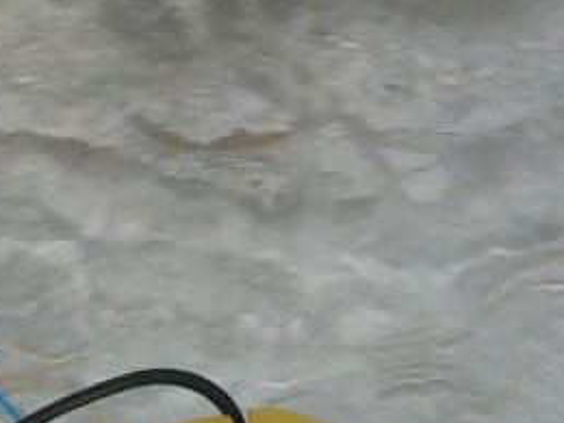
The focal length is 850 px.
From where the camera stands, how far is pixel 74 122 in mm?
217

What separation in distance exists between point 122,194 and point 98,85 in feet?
0.096

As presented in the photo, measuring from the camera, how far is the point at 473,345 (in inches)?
7.99

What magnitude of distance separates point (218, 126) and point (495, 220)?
0.232 ft

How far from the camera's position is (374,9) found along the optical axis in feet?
0.687

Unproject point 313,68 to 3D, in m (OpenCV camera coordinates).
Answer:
(0.008, -0.036, 0.211)

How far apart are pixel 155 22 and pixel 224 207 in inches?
2.03

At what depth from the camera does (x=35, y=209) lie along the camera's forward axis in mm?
216

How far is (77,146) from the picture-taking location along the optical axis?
216 millimetres

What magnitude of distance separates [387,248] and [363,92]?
0.038 metres

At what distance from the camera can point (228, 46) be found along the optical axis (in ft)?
0.699

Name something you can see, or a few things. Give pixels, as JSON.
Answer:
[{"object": "black cable", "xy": [79, 398]}]

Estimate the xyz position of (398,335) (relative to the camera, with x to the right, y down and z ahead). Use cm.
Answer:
(2.7, 2.9, 20.5)

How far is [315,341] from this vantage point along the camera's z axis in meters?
0.207

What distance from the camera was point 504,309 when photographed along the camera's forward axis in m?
0.203
